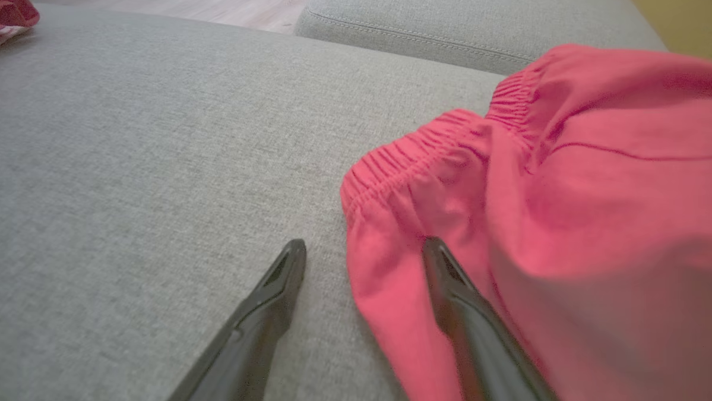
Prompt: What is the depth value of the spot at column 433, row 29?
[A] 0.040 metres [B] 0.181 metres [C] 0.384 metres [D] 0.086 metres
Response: [C] 0.384 metres

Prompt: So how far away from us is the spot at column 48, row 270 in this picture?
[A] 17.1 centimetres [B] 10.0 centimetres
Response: [B] 10.0 centimetres

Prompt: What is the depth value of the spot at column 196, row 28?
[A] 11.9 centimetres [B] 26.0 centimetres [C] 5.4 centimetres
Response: [B] 26.0 centimetres

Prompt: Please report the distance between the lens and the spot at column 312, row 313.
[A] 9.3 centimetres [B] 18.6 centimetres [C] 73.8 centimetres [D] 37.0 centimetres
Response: [A] 9.3 centimetres

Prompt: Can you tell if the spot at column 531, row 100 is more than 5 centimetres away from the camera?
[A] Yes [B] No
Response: [A] Yes

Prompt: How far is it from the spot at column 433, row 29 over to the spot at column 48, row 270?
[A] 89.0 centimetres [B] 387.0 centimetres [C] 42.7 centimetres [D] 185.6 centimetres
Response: [C] 42.7 centimetres

